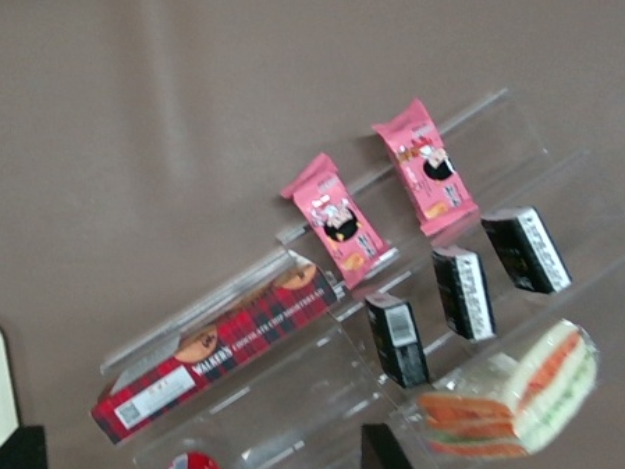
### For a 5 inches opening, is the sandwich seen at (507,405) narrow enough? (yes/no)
yes

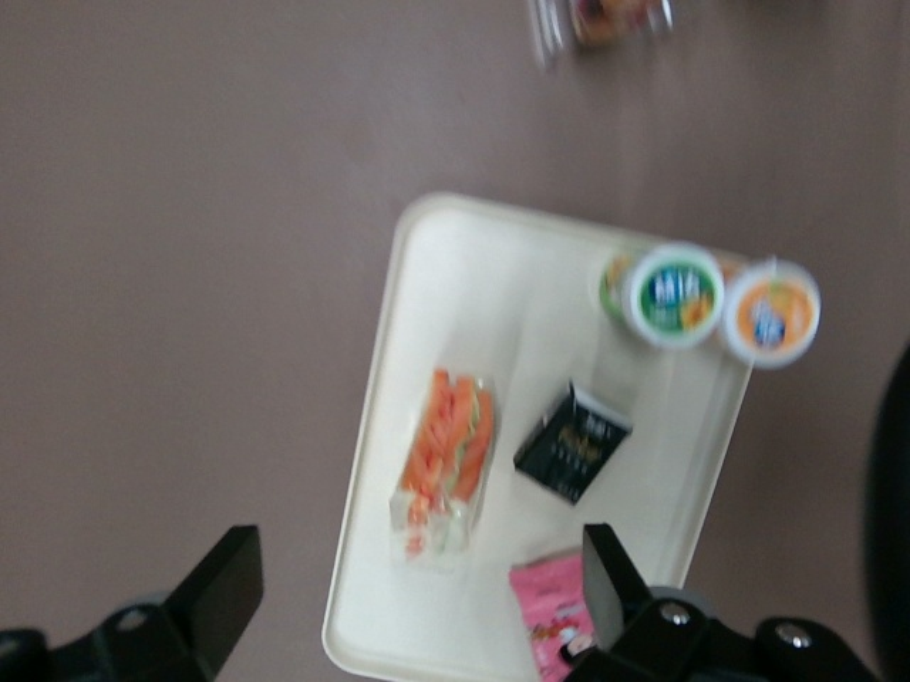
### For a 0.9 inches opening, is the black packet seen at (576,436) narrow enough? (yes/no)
no

